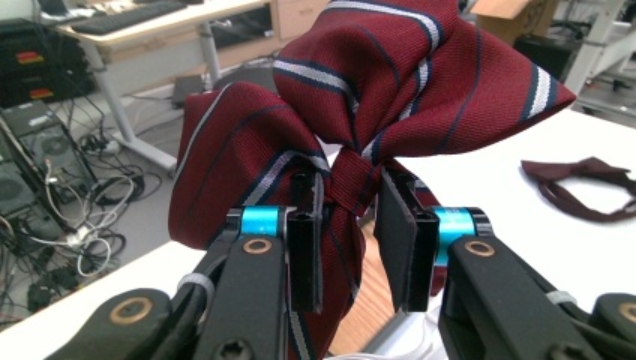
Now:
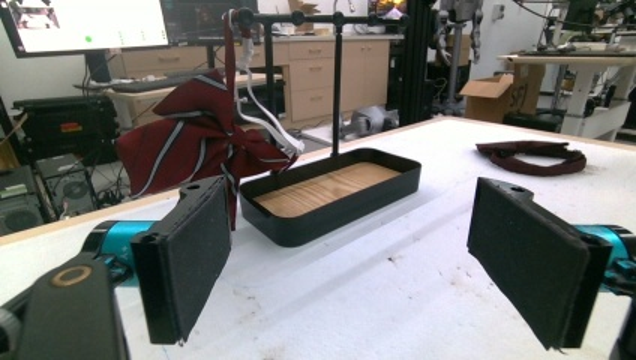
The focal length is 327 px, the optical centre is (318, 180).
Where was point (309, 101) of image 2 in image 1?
[299, 14]
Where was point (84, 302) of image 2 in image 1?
on the gripper
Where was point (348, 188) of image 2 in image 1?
hidden
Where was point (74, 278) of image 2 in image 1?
on the gripper
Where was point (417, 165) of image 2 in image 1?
hidden
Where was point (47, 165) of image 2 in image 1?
[16, 117]
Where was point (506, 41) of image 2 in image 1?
out of view
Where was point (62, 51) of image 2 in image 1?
out of view
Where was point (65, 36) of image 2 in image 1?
out of view
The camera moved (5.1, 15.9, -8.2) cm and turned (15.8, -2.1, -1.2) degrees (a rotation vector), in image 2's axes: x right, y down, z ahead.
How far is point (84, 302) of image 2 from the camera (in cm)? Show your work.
Same point in image 1: it moves with the camera, so can't triangulate
Estimated depth ≈ 5.0 cm
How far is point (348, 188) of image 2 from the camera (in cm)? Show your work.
Same point in image 1: hidden, so can't triangulate
Estimated depth ≈ 37.7 cm
